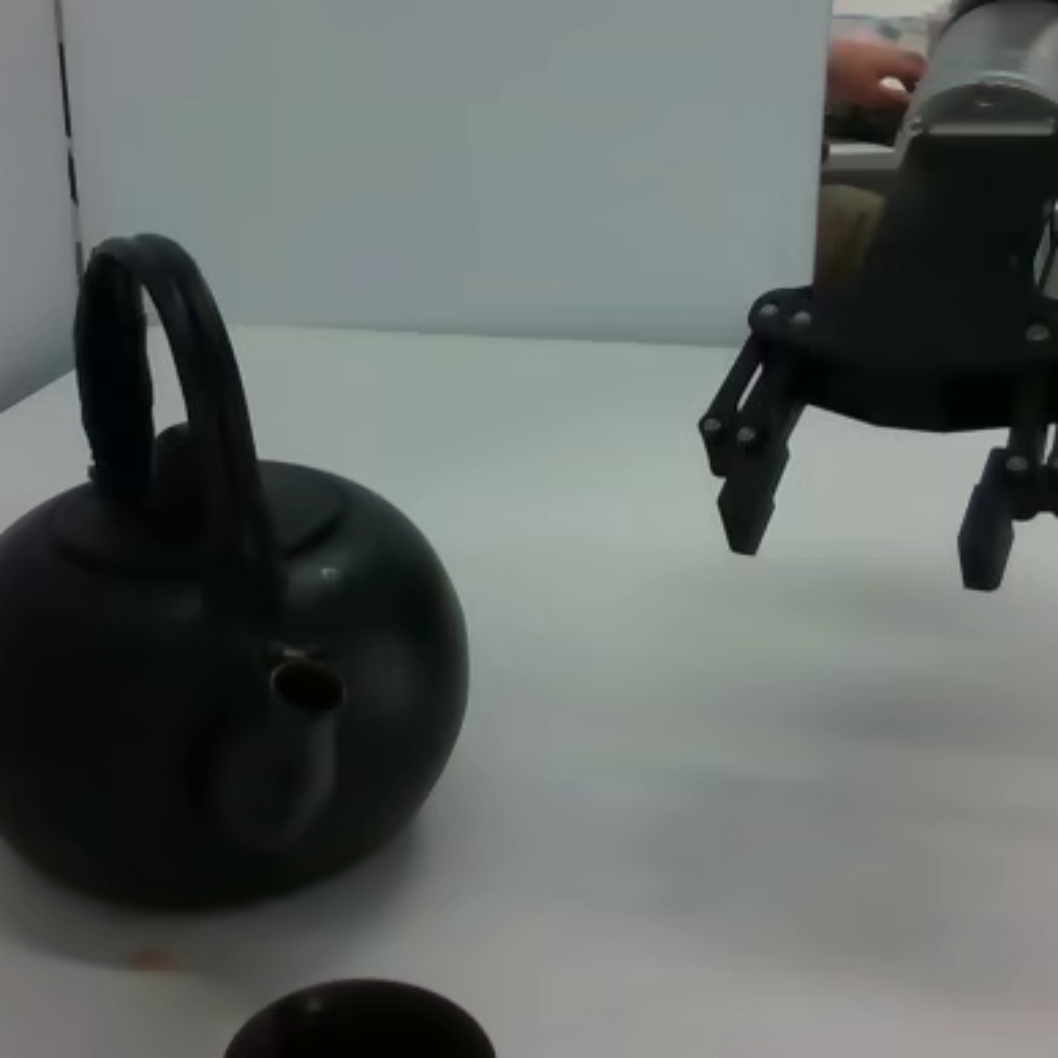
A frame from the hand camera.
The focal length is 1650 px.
Input: Would the spout go between two walls 2 in apart? Reply YES or NO.
Output: YES
Input: I want to know how far the teapot is from the camera. Answer in inches. Just the number.
Output: 14.6
Input: What's the range from the camera to the spout (inches)? Just the number.
Output: 14.5
Input: For this image, determine the depth of the handle. Answer in inches. Just the number.
Output: 14.7
